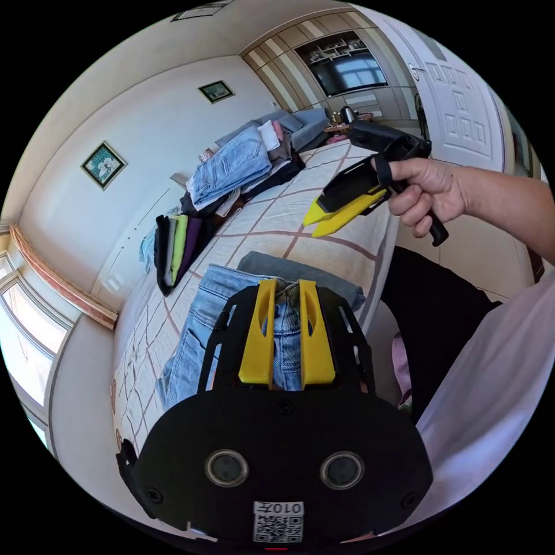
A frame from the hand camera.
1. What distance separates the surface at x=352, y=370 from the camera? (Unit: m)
0.062 metres
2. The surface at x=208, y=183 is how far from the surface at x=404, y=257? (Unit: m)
0.846 metres
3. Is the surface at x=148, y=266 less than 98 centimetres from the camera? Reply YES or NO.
NO
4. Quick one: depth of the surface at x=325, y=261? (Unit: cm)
33.1 centimetres
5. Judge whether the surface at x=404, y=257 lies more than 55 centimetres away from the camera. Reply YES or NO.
NO
